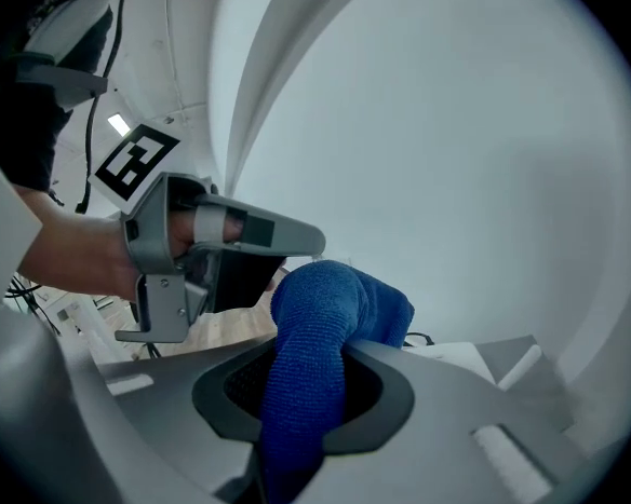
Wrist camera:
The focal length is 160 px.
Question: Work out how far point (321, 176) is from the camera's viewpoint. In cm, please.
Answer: 70.4 cm

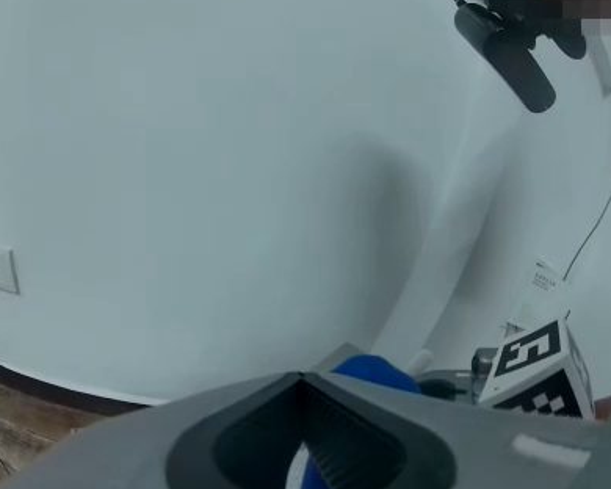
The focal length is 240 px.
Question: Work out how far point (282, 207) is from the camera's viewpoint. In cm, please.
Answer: 38.4 cm

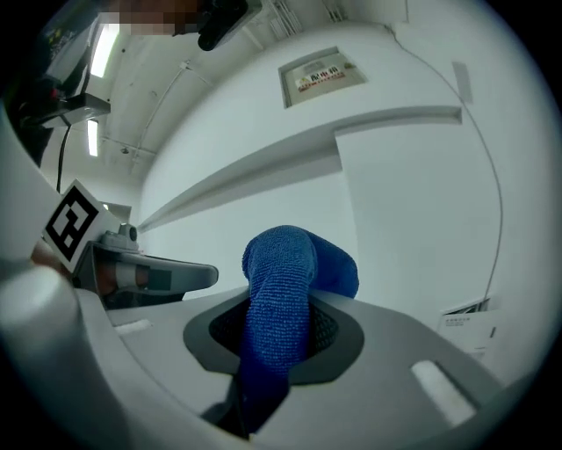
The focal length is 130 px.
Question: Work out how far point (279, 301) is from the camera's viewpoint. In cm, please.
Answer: 6.5 cm

